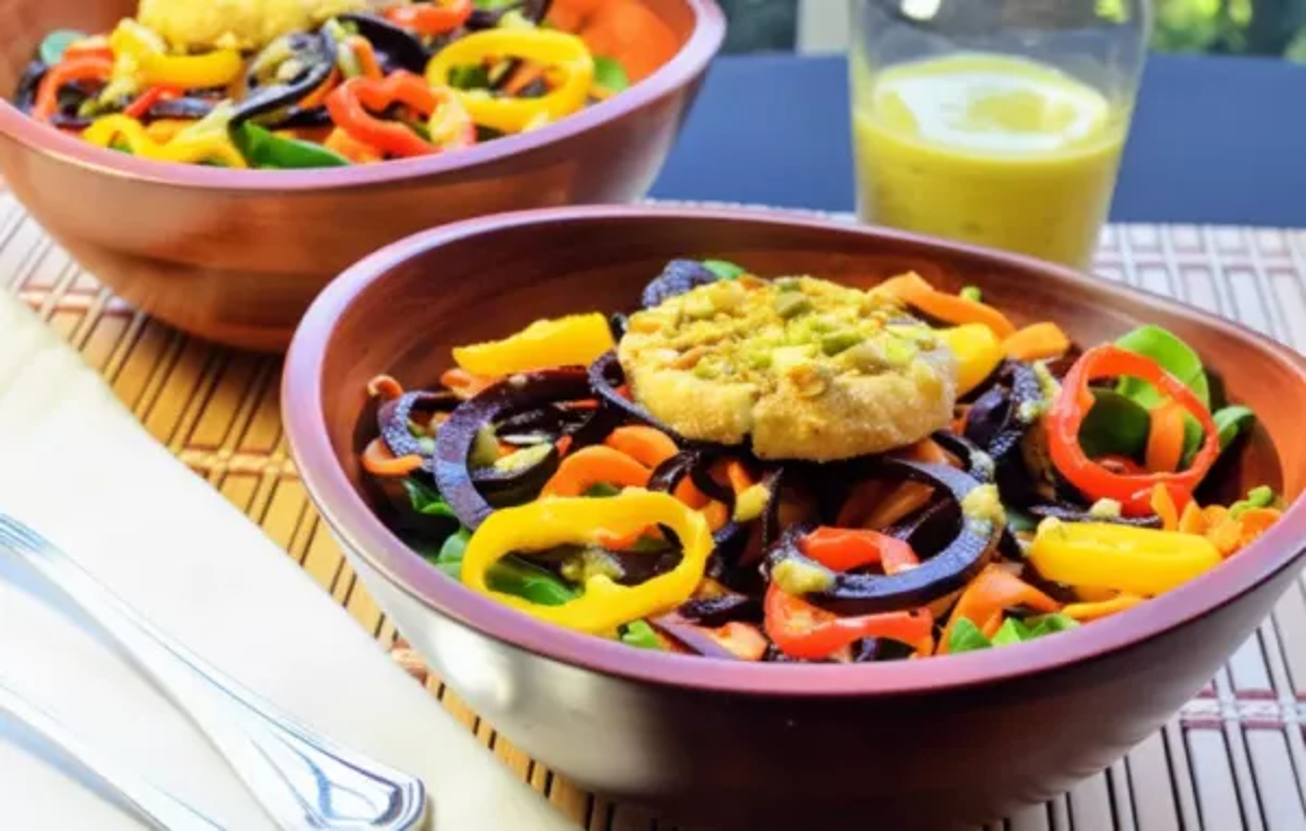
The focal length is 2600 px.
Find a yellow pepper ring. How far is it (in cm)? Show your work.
Location: (586, 529)
Opposite edges: (464, 555), (708, 553)
Span in the image = sqrt((708 - 464)**2 + (555 - 553)**2) = 244 px
Actual span ~ 4.6 cm
Distance = focal length * actual span / span in the image = 2600 * 4.6 / 244 = 49.0 cm
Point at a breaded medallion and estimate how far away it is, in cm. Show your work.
Location: (789, 368)
Opposite edges: (619, 351), (954, 386)
Span in the image = sqrt((954 - 619)**2 + (386 - 351)**2) = 337 px
Actual span ~ 6.7 cm
Distance = focal length * actual span / span in the image = 2600 * 6.7 / 337 = 51.7 cm
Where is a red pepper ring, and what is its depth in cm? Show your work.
Location: (1106, 477)
Opposite edges: (1065, 377), (1189, 497)
Span in the image = sqrt((1189 - 1065)**2 + (497 - 377)**2) = 173 px
Actual span ~ 3.5 cm
Distance = focal length * actual span / span in the image = 2600 * 3.5 / 173 = 52.6 cm
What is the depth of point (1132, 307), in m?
0.557
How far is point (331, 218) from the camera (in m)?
0.606
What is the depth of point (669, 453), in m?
0.520
